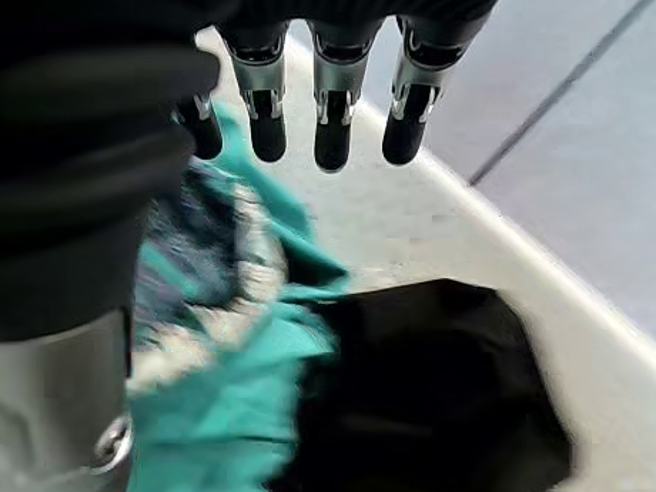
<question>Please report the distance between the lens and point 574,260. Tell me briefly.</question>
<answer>Point 574,260 lies at roughly 491mm from the camera.</answer>
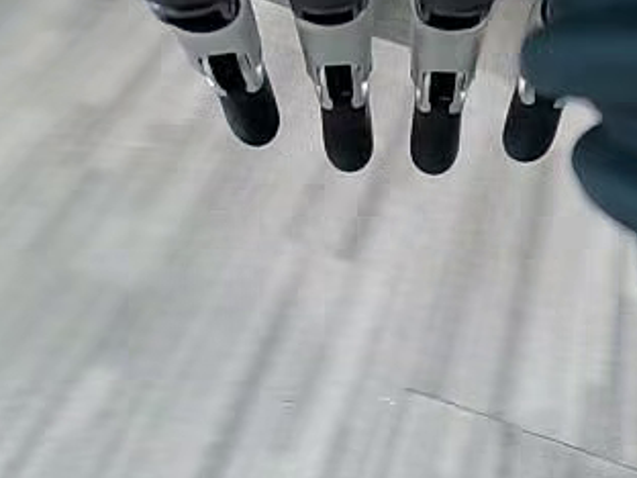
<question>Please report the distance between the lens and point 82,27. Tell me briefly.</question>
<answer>Point 82,27 lies at roughly 899mm from the camera.</answer>
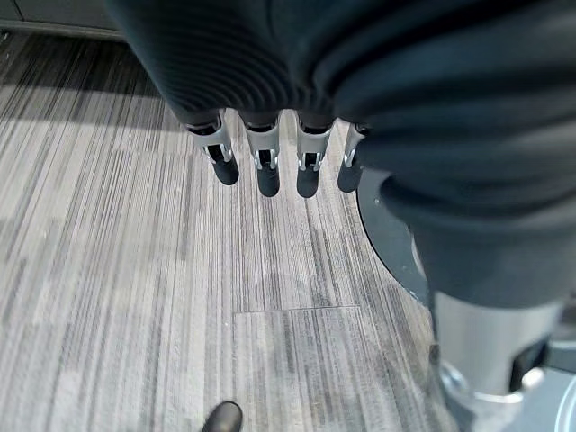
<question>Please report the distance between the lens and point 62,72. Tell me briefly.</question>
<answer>Point 62,72 lies at roughly 824mm from the camera.</answer>
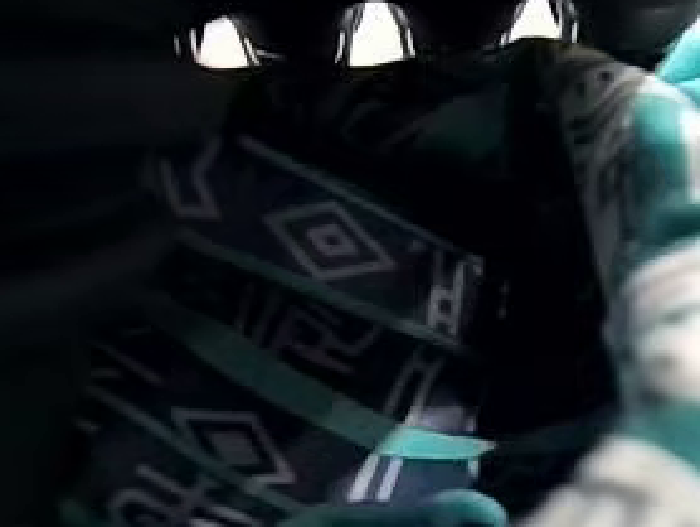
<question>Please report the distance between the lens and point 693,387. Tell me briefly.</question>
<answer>Point 693,387 lies at roughly 64mm from the camera.</answer>
